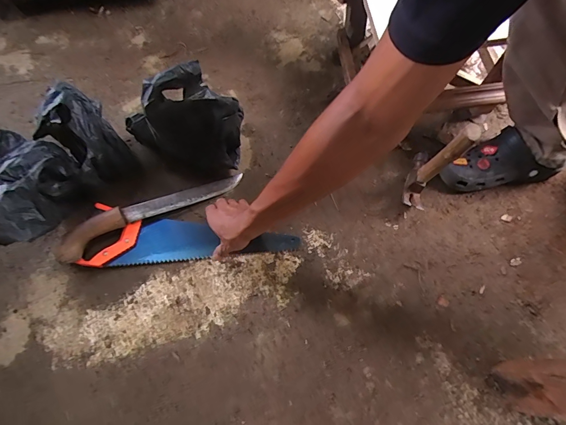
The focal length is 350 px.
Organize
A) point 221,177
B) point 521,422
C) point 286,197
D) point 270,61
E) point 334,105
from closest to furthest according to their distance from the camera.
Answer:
point 334,105, point 286,197, point 521,422, point 221,177, point 270,61

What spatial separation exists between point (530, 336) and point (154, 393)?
621 millimetres

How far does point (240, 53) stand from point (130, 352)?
0.680m

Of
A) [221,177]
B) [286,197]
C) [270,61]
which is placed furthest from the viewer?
[270,61]

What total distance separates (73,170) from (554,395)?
840 mm

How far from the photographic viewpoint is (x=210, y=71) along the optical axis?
0.803 metres

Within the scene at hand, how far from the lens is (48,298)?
62.7 centimetres

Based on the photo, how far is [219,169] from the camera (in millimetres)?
674

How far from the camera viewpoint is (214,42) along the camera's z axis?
2.761 ft

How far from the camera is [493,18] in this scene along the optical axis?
0.775 ft

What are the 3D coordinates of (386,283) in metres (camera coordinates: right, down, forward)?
(0.183, 0.126, 0.613)

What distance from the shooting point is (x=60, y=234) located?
668mm

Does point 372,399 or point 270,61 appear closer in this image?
point 372,399

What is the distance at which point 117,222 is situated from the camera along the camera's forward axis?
0.638 metres

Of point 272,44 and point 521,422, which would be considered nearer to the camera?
point 521,422

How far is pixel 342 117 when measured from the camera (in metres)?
0.341

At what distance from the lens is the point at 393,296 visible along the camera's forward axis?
0.602 meters

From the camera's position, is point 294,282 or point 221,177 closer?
point 294,282

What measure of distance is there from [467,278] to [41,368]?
2.467 feet

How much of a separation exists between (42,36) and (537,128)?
1.122 metres

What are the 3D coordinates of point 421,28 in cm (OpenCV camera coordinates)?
(10.1, -13.4, 25.2)

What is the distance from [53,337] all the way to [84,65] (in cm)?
60.3

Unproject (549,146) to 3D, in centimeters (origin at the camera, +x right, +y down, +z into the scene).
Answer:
(45.9, -11.3, 59.6)
